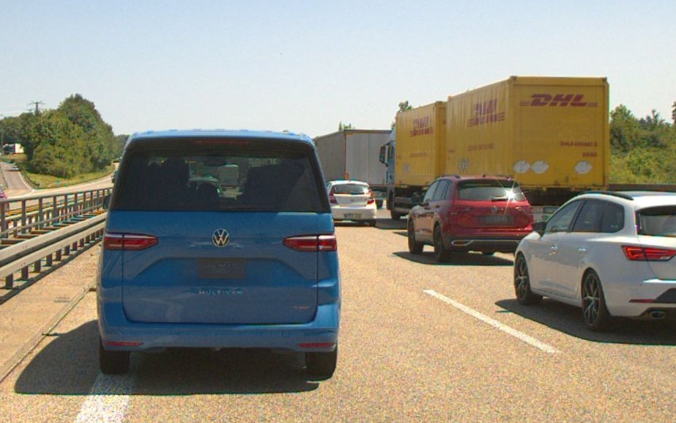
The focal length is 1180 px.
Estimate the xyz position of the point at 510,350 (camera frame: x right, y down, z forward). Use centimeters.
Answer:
(157, 121, 1111)

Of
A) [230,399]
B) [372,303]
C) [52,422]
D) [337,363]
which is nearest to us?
[52,422]

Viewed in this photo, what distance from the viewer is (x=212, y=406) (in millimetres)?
8055

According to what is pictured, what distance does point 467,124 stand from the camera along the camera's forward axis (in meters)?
34.6

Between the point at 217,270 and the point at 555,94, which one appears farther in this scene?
the point at 555,94

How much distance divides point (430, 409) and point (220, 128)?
2.81 metres

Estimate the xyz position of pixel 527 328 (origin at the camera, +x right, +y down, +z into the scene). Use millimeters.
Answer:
(1988, 1171, 12751)

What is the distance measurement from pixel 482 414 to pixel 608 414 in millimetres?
823

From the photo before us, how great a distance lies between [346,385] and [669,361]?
327 cm

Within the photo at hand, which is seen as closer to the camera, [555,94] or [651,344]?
[651,344]

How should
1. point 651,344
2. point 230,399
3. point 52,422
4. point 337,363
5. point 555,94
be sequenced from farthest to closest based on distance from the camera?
point 555,94, point 651,344, point 337,363, point 230,399, point 52,422

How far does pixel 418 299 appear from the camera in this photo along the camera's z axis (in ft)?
50.7

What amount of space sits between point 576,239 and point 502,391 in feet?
16.6

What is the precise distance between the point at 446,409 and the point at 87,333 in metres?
4.72

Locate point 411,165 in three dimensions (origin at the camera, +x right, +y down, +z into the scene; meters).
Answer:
(2.66, -1.59, 43.06)

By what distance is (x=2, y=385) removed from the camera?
8.54 meters

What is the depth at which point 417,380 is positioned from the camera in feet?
30.4

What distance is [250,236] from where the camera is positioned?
8.71 meters

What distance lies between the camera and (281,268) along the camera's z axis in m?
8.78

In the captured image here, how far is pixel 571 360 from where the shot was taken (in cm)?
1052

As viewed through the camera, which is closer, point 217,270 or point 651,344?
point 217,270

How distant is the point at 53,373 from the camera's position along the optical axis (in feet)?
30.5

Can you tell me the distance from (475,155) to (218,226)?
2553 cm
